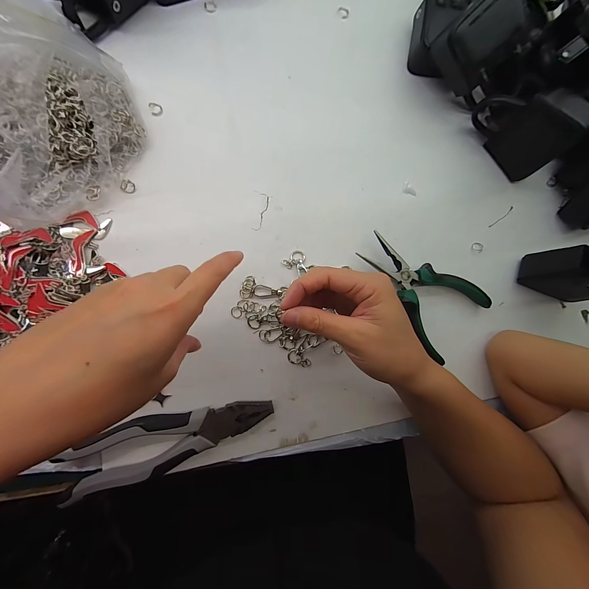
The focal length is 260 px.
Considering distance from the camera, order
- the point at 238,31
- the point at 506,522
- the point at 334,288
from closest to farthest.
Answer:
the point at 334,288, the point at 506,522, the point at 238,31

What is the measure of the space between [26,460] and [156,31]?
0.399 meters

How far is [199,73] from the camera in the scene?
284mm

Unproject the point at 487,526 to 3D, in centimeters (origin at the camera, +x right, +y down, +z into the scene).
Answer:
(17.8, 21.4, 23.7)

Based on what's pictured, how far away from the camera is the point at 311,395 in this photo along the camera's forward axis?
0.900ft

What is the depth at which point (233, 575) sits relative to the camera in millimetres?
582

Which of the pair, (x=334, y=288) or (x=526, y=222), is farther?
(x=526, y=222)

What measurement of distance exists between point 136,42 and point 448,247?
0.415 metres

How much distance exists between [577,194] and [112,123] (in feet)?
1.654

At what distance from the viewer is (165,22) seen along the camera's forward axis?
28.3 cm

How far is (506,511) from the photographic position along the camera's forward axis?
22.9 cm

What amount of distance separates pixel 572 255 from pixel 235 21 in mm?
437

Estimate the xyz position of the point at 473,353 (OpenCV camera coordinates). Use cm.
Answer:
(21.1, 6.9, 30.4)

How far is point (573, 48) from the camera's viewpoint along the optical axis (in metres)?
0.229

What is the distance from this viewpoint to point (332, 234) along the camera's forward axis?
289 millimetres

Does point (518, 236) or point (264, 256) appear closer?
point (264, 256)

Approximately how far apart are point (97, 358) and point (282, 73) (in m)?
0.341

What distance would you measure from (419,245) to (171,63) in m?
0.343

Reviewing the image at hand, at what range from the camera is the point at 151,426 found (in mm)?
240

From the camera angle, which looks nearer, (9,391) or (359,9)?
(9,391)

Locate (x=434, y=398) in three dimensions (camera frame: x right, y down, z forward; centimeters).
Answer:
(10.8, 8.0, 19.8)

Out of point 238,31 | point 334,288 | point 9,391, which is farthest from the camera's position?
point 238,31

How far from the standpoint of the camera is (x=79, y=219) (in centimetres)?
25.6
